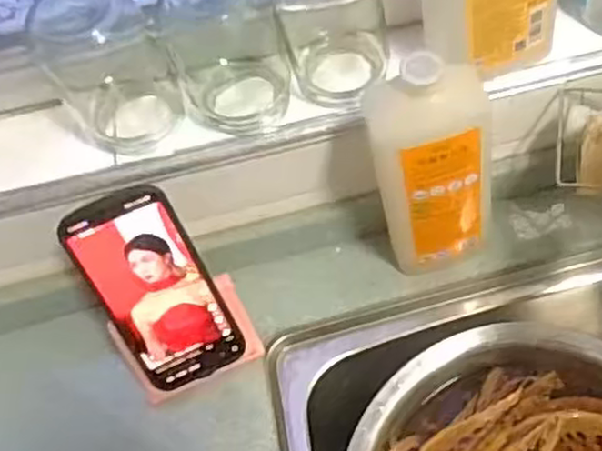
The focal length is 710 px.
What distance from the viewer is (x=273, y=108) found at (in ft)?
1.926

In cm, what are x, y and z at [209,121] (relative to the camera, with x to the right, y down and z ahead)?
(-6.6, -8.2, 59.7)

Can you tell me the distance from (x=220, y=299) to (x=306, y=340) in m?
0.090

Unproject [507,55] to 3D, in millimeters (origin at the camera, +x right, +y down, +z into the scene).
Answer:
(164, -135, 542)

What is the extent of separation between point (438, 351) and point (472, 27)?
10.73 inches

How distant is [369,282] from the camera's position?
0.642 m

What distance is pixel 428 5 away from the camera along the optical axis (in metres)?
0.548

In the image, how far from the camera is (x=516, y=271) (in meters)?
0.621

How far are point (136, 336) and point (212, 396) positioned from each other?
7.7 cm

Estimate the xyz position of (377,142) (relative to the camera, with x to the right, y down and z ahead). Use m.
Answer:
(0.056, -0.058, 0.501)

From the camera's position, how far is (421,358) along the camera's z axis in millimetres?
605

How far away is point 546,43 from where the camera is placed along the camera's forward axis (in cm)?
54.7

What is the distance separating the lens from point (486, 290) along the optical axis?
0.633 metres

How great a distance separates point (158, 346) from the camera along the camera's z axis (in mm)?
605

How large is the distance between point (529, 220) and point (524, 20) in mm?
206

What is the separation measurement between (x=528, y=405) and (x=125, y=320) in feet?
1.119

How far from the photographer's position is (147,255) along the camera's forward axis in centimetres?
58.5
